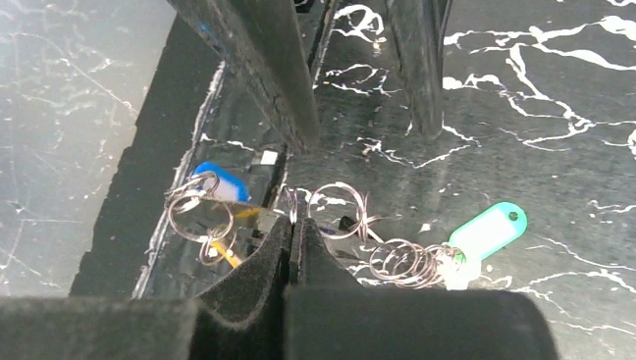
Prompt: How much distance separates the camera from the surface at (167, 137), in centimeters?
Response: roughly 31.3 centimeters

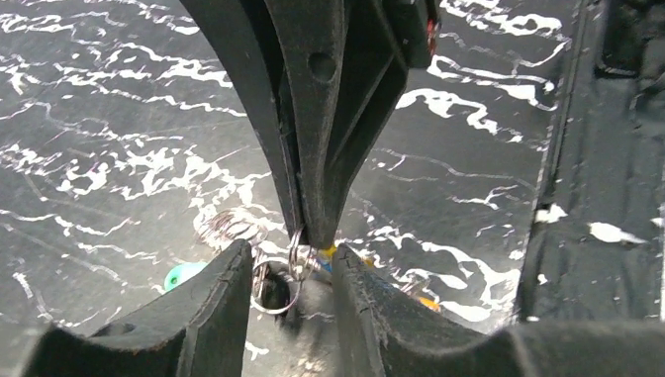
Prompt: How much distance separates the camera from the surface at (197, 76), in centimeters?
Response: roughly 38.5 centimeters

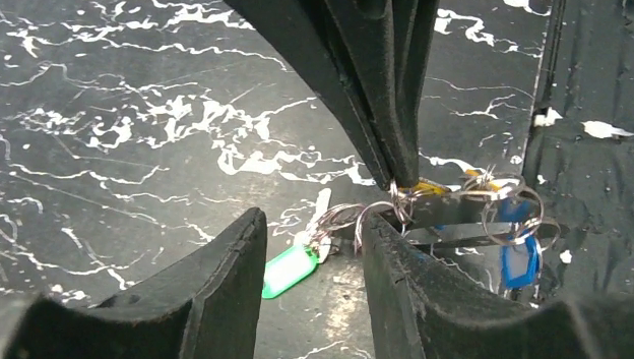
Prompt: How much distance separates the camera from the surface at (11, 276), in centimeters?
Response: roughly 35.2 centimeters

